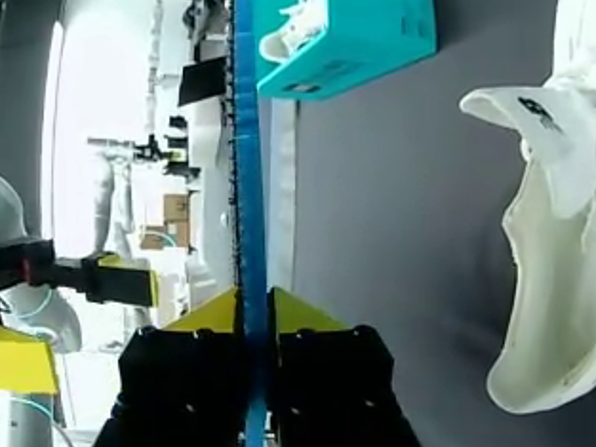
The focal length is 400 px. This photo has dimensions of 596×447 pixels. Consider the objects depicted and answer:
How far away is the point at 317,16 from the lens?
0.474m

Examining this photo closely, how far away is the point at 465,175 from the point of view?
1.254 ft

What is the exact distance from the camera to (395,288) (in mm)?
518

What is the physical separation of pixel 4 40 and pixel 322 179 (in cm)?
508.8

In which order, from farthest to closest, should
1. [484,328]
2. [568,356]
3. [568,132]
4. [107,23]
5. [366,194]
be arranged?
[107,23] > [366,194] > [484,328] > [568,356] > [568,132]

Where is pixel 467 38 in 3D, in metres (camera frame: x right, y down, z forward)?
(0.179, -0.178, 0.351)

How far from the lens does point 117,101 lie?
13.706 feet

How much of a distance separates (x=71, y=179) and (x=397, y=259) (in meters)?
4.676

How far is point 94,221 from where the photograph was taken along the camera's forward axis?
1496 millimetres

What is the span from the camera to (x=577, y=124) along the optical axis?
150 mm

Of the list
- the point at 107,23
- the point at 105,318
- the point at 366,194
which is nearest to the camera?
the point at 366,194

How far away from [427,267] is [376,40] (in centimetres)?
25.9

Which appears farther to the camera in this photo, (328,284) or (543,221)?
(328,284)

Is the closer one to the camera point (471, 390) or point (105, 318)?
point (471, 390)

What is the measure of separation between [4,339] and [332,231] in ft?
2.039

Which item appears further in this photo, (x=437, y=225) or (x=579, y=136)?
(x=437, y=225)

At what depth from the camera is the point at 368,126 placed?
56.6 centimetres

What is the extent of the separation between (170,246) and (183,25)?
2.596 metres

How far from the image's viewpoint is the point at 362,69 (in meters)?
0.491

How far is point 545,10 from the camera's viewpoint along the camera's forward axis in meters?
0.252

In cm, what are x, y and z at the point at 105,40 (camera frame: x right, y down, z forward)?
(-229.2, -211.4, 400.1)

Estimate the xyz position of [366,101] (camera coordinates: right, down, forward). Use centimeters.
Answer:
(10.3, -17.6, 56.5)

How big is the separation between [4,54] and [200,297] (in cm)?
385.3
